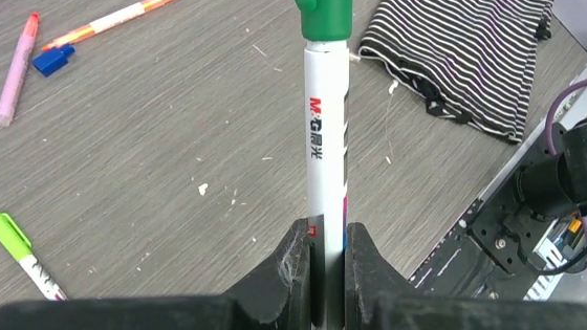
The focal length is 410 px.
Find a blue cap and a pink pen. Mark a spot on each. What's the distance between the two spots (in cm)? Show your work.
Blue cap: pixel (55, 58), depth ≈ 34.0 cm
Pink pen: pixel (16, 69), depth ≈ 33.0 cm
Difference in the image plane ≈ 2.8 cm
Depth difference = 34.0 - 33.0 = 1.0 cm
Distance = √(difference in the image plane² + depth difference²) = √(2.8² + 1.0²) = 3.0 cm
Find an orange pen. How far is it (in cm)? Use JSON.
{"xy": [120, 16], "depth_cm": 37.1}
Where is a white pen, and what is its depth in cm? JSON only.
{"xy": [323, 148], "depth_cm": 9.8}
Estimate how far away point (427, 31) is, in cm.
47.1
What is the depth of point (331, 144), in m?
0.098
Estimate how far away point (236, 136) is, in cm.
38.1
